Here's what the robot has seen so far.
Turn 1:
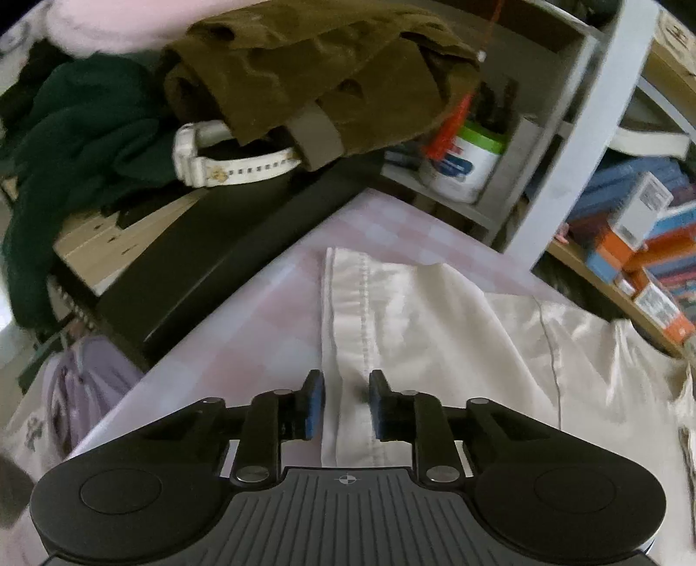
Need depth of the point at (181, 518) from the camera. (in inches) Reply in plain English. I'd estimate 1.7 inches.
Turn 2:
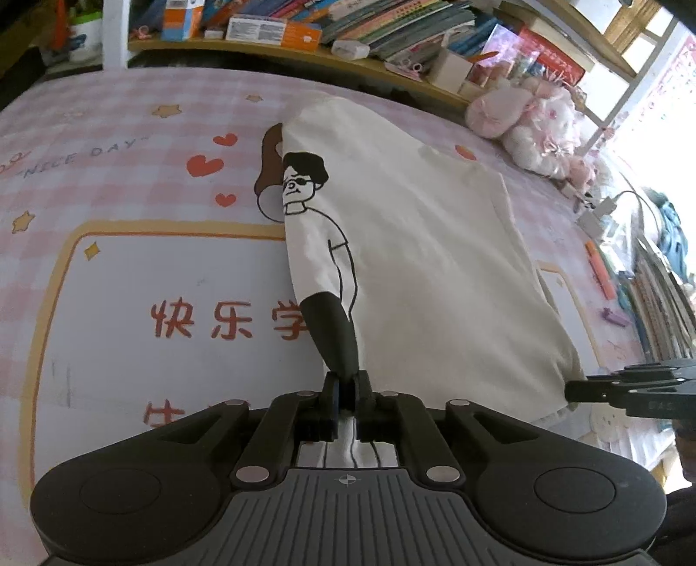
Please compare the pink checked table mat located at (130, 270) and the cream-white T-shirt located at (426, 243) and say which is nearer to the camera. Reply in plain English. Closer: the pink checked table mat
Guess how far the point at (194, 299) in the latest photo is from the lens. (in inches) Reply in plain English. That's 7.1 inches.
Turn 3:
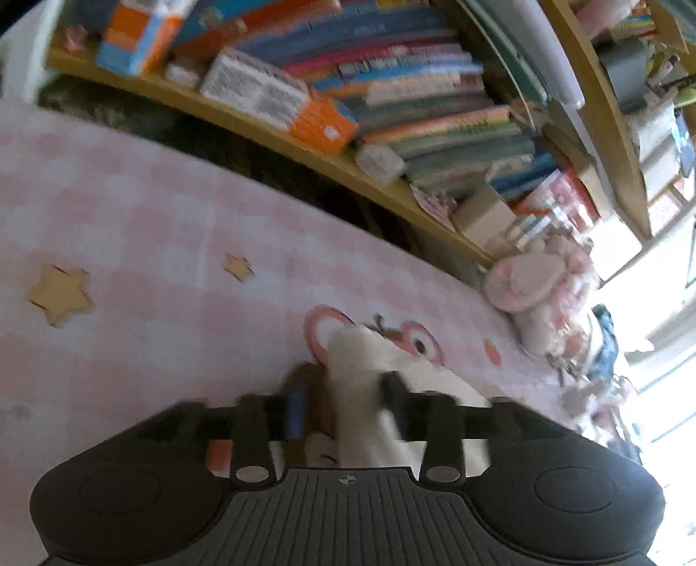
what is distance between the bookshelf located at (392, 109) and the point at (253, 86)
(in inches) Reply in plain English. Roughly 6.5 inches in a straight line.
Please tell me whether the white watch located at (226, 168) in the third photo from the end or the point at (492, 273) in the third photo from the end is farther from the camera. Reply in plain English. The point at (492, 273) in the third photo from the end is further.
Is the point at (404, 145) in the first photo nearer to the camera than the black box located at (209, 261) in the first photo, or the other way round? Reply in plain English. The black box located at (209, 261) in the first photo, I think.
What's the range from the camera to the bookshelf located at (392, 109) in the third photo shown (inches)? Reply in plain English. 12.5 inches or so.
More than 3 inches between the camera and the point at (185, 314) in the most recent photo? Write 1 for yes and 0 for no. 1
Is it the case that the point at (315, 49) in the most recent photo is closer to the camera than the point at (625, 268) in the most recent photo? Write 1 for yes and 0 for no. 1
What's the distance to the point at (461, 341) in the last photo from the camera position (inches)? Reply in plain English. That's 12.6 inches.
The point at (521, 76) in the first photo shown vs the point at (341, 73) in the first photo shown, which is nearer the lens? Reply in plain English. The point at (341, 73) in the first photo shown.
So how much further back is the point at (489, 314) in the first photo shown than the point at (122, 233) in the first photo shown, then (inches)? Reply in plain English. 1.6 inches more distance.
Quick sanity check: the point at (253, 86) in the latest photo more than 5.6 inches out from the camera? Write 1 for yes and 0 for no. 1
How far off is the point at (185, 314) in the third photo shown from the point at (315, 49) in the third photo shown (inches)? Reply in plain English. I'd say 10.5 inches.
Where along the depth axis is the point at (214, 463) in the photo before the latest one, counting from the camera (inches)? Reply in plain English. It's about 2.4 inches away.
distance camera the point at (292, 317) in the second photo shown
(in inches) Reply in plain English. Around 7.7 inches.
